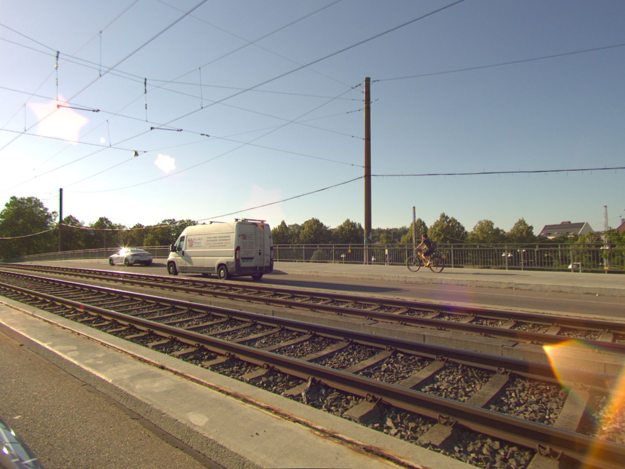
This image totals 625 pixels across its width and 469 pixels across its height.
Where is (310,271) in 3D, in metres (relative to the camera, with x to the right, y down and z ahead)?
(-0.12, 1.89, 20.77)

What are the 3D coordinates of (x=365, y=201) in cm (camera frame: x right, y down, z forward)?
(329, -201, 2415)

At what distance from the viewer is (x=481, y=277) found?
15.4 metres

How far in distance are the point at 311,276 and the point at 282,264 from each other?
179 inches

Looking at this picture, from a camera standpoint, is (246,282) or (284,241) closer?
(246,282)

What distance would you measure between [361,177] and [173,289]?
1574cm

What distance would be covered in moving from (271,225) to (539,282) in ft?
32.4

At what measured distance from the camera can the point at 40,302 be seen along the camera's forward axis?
30.5 feet

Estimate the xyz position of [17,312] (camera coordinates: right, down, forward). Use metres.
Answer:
(-5.74, 1.48, 7.51)

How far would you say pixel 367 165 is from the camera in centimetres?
2416

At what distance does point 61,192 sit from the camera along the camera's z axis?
204 ft

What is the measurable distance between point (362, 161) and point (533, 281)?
12824mm

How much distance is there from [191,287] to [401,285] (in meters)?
7.66

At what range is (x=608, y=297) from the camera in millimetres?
11286

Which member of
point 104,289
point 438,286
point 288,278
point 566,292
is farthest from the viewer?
point 288,278

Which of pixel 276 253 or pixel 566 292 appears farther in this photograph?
pixel 276 253

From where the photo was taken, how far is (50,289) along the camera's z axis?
12558 mm

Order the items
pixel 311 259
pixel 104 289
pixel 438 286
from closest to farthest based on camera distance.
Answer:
pixel 104 289, pixel 438 286, pixel 311 259

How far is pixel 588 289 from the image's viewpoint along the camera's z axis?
12764mm

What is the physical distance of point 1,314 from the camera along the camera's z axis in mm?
7371

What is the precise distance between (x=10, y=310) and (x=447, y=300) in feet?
32.8

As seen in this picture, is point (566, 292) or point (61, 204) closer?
point (566, 292)

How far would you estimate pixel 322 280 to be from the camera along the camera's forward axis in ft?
57.6
